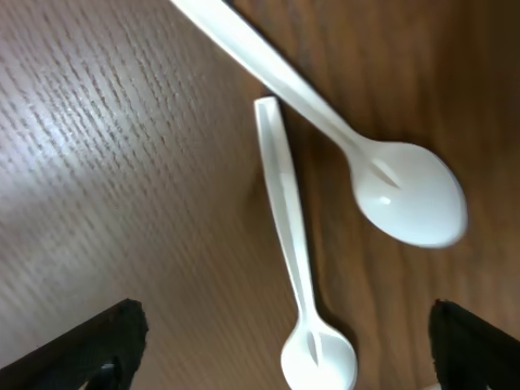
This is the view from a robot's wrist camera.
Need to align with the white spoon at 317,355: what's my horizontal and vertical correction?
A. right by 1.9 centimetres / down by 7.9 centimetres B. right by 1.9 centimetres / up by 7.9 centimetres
A. right by 1.9 centimetres / down by 7.9 centimetres
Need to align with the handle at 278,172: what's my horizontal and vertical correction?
left by 0.1 centimetres / up by 1.7 centimetres
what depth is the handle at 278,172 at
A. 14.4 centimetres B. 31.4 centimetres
A. 14.4 centimetres
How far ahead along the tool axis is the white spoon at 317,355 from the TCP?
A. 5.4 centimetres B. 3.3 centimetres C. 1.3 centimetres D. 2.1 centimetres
A. 5.4 centimetres
